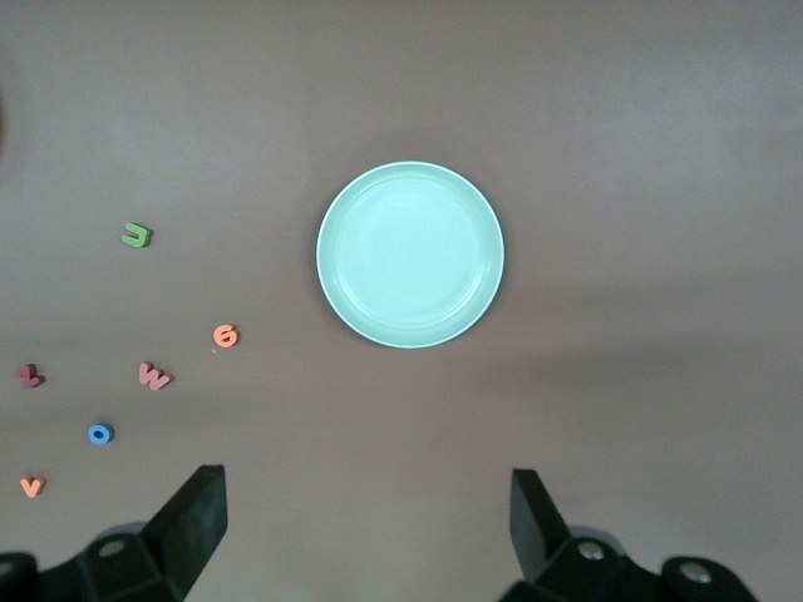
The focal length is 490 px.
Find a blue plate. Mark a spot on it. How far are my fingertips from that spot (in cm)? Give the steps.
Where the fingertips would meet: pixel (372, 479), depth ≈ 16.4 cm
Blue plate: pixel (410, 247), depth ≈ 53.3 cm
Forward = object depth - fingertip depth = 53.3 - 16.4 = 36.9 cm
Right of the fingertips ≈ 1.8 cm
Down from the fingertips ≈ -12.0 cm
Distance = √(forward² + right² + down²) = √(36.9² + 1.8² + (-12.0)²) = 38.8 cm
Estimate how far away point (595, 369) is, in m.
0.566
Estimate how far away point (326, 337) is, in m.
0.558
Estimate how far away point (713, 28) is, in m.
0.495
